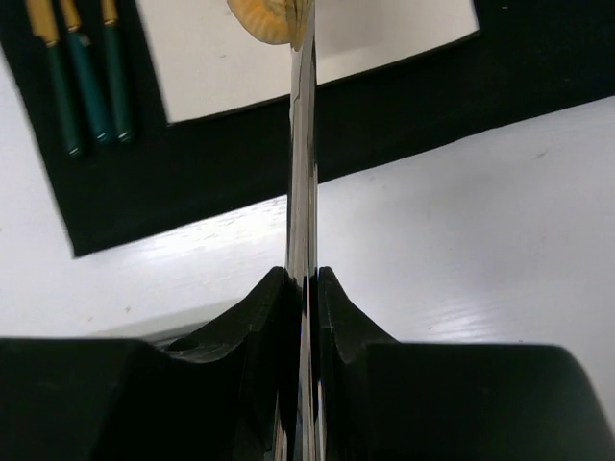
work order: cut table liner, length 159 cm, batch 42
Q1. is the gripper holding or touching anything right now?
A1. it seems to have a long, thin, shiny strip between its jaws.

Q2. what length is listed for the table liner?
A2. 159 cm

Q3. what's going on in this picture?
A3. a dark gripper is over a white table with a black mat, a pale sheet, some green-handled tools and a yellowish-orange object near the top edge.

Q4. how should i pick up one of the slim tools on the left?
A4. grip it by the green handle

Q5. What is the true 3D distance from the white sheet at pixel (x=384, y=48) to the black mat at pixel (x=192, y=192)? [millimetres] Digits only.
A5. 165

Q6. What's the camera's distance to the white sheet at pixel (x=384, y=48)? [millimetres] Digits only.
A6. 240

